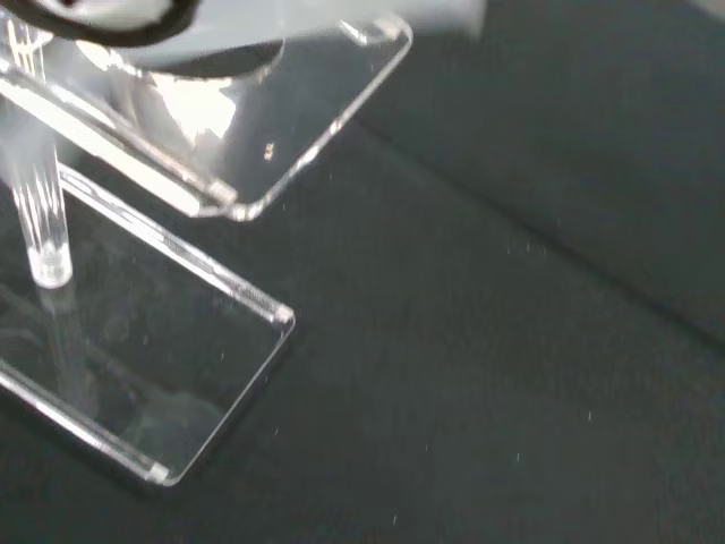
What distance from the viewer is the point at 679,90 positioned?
530 mm

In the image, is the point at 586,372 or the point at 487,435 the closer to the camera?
the point at 487,435

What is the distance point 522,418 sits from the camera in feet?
1.132

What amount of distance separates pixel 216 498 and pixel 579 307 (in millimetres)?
223

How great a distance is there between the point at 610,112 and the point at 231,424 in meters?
0.348

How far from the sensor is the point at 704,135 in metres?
0.510

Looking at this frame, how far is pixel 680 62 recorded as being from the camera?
0.550 meters

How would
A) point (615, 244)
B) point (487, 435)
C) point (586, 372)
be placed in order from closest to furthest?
point (487, 435) → point (586, 372) → point (615, 244)

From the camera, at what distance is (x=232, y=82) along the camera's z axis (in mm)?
150

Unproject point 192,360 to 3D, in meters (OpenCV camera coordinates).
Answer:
(-0.078, 0.039, 0.310)

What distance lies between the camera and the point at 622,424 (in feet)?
1.183

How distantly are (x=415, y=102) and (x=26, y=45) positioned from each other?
0.321m

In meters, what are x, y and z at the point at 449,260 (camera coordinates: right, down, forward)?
(0.046, -0.007, 0.382)

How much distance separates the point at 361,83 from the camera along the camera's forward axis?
0.162m

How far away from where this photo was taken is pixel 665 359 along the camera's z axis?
391 millimetres

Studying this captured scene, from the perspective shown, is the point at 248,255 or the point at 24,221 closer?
the point at 24,221

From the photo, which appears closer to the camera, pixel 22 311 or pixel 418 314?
pixel 22 311

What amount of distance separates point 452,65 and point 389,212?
141 mm

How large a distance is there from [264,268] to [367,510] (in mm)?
126

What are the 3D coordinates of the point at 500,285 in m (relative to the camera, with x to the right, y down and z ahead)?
(0.075, 0.007, 0.384)

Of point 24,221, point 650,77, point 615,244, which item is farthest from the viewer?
point 650,77

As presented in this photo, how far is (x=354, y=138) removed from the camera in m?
0.408

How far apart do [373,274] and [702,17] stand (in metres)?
0.429
